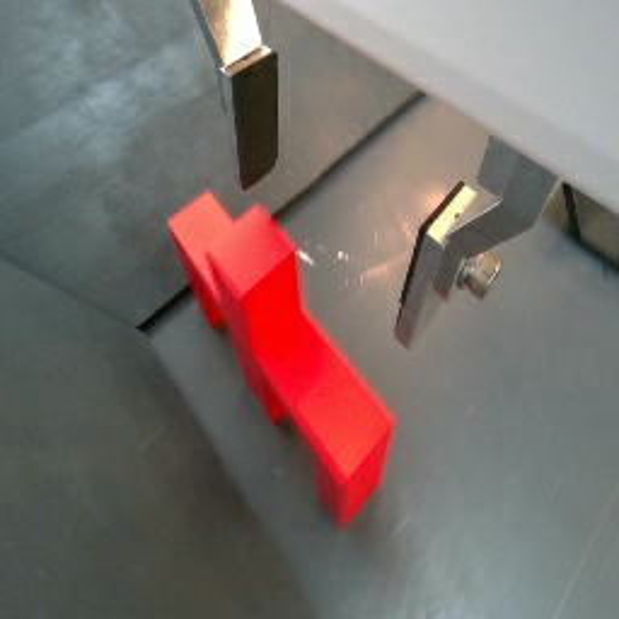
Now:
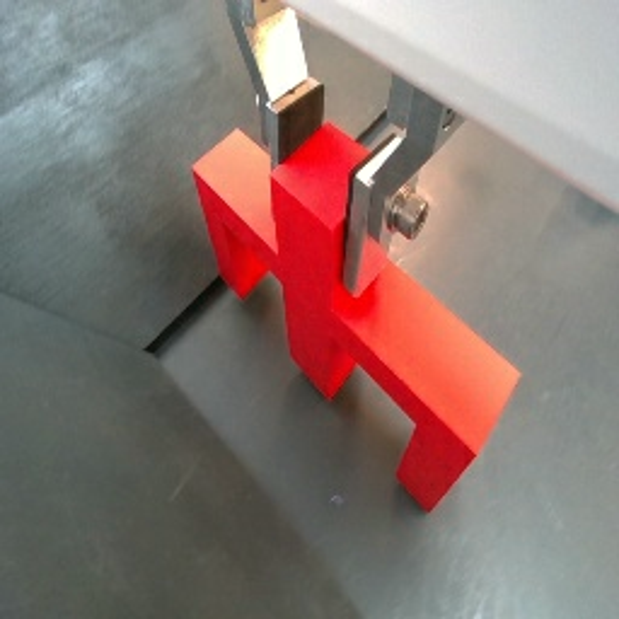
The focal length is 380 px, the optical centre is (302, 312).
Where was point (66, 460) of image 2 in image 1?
[61, 410]
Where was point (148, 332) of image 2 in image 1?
[141, 313]
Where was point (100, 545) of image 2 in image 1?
[78, 474]
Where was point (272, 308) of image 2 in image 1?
hidden
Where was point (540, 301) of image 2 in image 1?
[480, 326]
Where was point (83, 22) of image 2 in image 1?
[100, 48]
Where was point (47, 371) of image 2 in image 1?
[54, 339]
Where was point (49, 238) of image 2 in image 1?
[64, 228]
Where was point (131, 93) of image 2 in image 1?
[138, 109]
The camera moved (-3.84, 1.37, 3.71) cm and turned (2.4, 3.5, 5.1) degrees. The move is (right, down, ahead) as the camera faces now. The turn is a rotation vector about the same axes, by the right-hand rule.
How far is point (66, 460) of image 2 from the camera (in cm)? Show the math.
In image 1: (61, 410)
Lens distortion: small, but non-square pixels can throw off triangulation
Estimated depth ≈ 13.7 cm
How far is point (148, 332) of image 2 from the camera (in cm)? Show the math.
In image 1: (141, 313)
Lens distortion: small
Corrected for the turn = (141, 313) rotated by (-2.4, -3.5, -5.1) degrees = (114, 345)
Parallax in x = 114 − 148 = -34 px
Pixels from centre = 114 − 302 = -188 px
Depth = (focal length × move right − pixels from centre × move ahead) / parallax = (380 × (-3.84) − (-188) × 3.71) / (-34) = (-1459.2 − (-697.48)) / (-34) = -761.72 / (-34) = 22.4 cm
